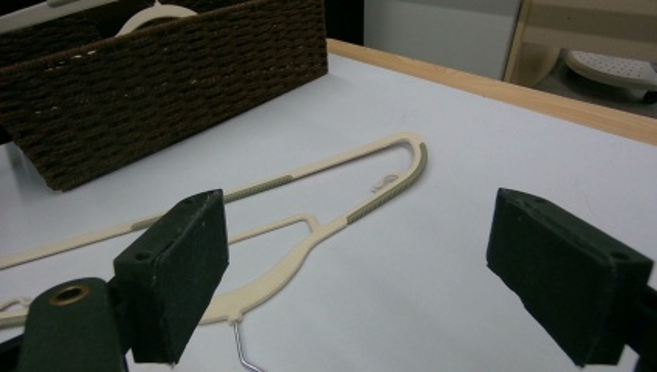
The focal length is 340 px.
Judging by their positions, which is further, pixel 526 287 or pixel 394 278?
pixel 394 278

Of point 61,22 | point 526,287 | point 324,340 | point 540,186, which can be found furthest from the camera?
point 61,22

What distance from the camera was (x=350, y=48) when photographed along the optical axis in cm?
61.7

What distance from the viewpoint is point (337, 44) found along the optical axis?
2.098 feet

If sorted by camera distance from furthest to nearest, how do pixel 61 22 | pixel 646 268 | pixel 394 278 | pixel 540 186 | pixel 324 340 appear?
1. pixel 61 22
2. pixel 540 186
3. pixel 394 278
4. pixel 324 340
5. pixel 646 268

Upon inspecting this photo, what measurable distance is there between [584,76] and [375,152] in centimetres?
175.3

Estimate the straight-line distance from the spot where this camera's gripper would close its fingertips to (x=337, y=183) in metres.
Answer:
0.201

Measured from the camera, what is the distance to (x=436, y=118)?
0.381 m

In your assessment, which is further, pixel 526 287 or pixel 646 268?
pixel 526 287

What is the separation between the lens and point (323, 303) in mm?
223

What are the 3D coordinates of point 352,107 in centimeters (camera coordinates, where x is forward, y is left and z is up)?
(42.1, -3.1, 9.7)

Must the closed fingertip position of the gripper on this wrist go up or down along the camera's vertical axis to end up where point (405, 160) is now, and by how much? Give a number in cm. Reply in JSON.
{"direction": "up", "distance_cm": 3.1}

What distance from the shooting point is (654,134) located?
353mm

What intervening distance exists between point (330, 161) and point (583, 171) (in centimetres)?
22.6

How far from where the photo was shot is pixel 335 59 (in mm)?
545

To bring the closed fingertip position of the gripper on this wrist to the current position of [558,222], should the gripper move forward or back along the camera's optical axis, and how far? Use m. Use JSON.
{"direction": "back", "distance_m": 0.037}

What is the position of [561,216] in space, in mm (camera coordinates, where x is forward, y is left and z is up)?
(78, -54, -7)

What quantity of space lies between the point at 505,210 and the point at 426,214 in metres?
0.188

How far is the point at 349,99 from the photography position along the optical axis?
0.436m

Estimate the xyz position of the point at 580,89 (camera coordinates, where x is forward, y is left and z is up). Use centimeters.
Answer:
(156.5, -118.3, 45.2)

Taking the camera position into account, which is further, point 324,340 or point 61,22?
point 61,22

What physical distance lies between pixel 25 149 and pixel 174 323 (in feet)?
1.135

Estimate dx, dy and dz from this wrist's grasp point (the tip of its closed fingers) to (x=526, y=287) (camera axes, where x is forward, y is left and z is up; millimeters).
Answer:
(-28, -41, -19)

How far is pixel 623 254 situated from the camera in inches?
2.49

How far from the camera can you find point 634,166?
29.1 cm

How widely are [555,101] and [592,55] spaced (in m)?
1.600

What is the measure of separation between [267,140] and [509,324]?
288mm
